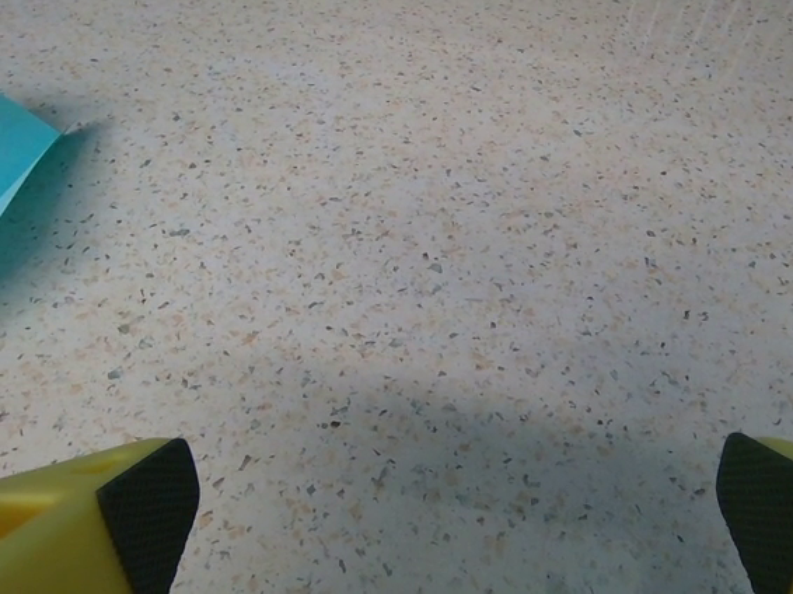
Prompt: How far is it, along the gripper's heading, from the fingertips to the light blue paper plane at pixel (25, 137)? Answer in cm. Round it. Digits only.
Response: 15

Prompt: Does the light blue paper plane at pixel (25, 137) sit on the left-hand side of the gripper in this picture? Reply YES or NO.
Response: YES

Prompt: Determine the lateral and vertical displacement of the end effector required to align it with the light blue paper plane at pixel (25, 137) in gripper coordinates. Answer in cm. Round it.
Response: 17 to the left, then 2 up

